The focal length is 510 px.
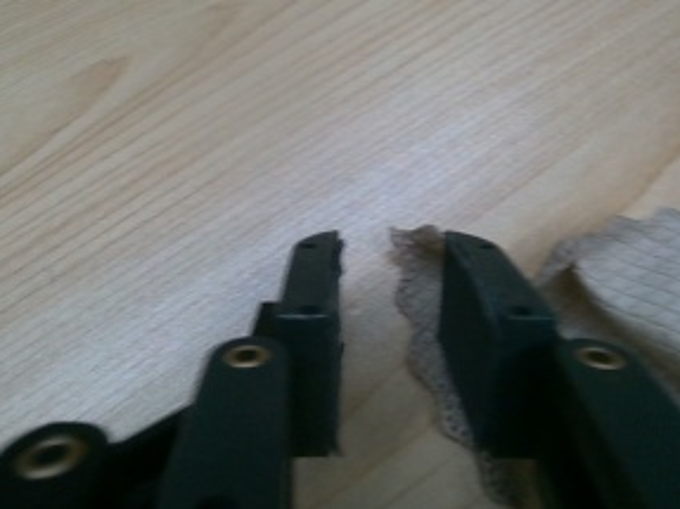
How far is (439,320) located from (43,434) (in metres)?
0.070

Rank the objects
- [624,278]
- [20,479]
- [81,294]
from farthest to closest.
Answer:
[81,294]
[624,278]
[20,479]

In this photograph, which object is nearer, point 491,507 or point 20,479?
point 20,479

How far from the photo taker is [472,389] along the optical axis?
0.256 ft

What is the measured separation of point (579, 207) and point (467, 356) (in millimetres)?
62

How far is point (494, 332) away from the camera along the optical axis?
7.2 centimetres

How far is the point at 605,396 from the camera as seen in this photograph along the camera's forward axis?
61 mm

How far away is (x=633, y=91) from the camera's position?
13.6 centimetres

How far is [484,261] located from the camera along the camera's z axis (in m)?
0.085

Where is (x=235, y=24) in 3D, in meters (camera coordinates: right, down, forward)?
(-0.030, -0.065, 0.144)

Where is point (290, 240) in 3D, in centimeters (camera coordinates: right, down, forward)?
(-1.1, -0.3, 11.9)

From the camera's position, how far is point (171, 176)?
125mm

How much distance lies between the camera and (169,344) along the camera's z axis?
0.359 feet

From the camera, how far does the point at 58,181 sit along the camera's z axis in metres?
0.124

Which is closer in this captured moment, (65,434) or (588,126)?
(65,434)

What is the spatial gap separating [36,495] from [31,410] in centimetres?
6.0

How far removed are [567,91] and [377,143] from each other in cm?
5.4

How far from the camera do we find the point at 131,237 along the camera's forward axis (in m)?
0.119

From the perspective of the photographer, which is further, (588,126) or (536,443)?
(588,126)

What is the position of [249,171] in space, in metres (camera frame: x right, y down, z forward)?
(-0.022, -0.020, 0.126)

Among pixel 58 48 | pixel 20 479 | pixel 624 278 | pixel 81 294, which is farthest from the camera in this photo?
pixel 58 48

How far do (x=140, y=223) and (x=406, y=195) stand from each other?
0.207 feet
